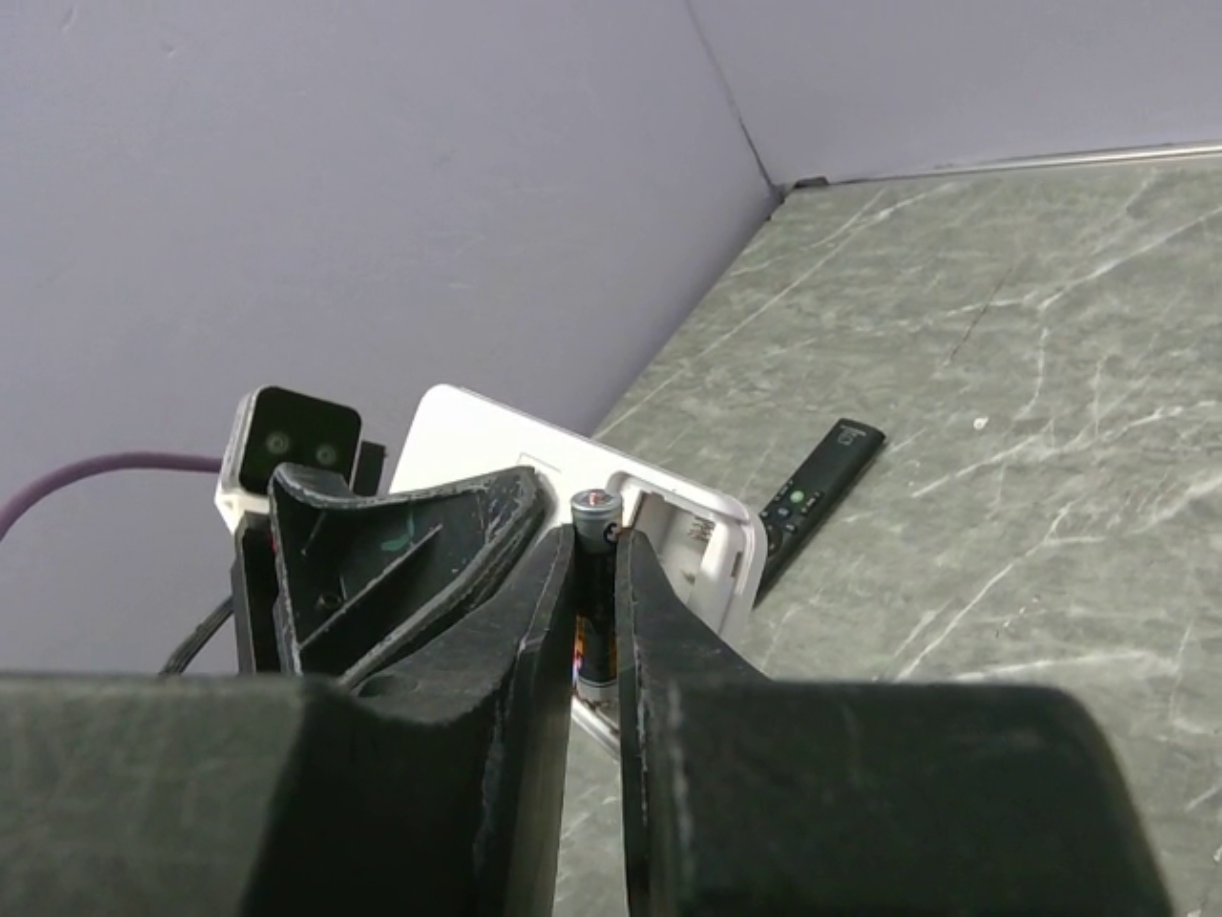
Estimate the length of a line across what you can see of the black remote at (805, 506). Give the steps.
True size ≈ 3.6 cm
Edges: (782, 487), (824, 521)
Size in pixels = √((824 - 782)² + (521 - 487)²) = 54 px
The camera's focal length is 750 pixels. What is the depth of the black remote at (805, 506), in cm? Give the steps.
Depth = focal length × true size / size in pixels = 750 × 3.6 / 54 = 50.0 cm
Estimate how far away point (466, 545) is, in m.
0.18
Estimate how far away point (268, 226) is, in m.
0.53
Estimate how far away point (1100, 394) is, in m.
0.46
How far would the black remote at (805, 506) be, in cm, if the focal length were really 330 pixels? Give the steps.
Depth = focal length × true size / size in pixels = 330 × 3.6 / 54 = 22.0 cm
